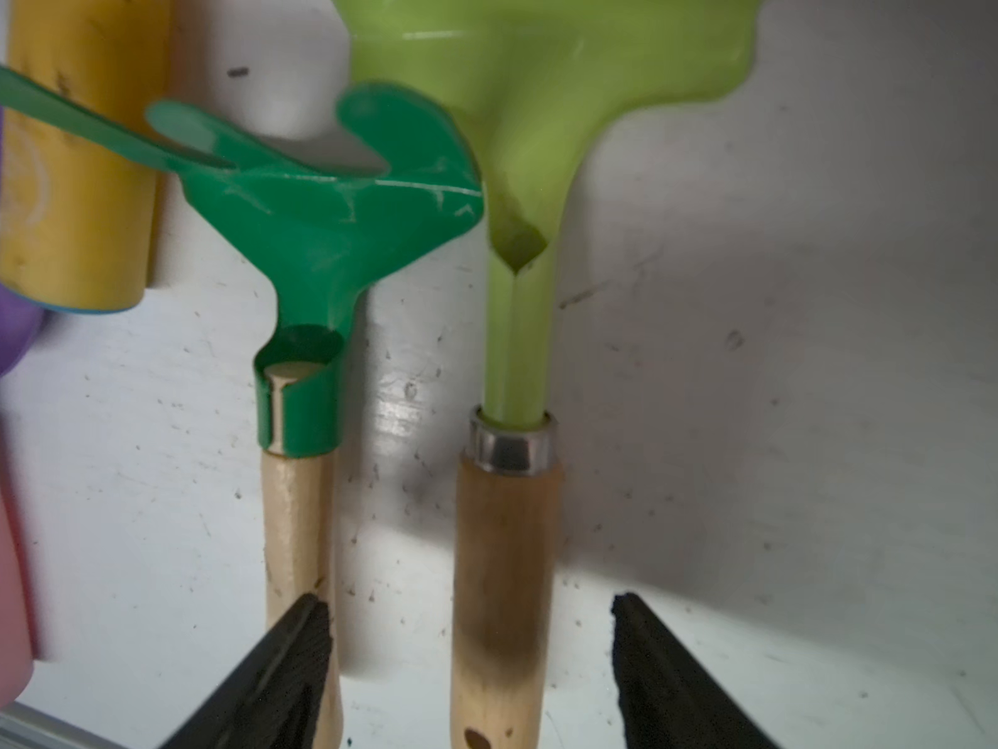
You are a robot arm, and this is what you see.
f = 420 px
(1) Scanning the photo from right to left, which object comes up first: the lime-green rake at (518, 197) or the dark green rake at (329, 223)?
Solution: The lime-green rake.
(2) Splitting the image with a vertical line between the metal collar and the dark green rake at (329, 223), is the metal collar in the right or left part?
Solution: Right.
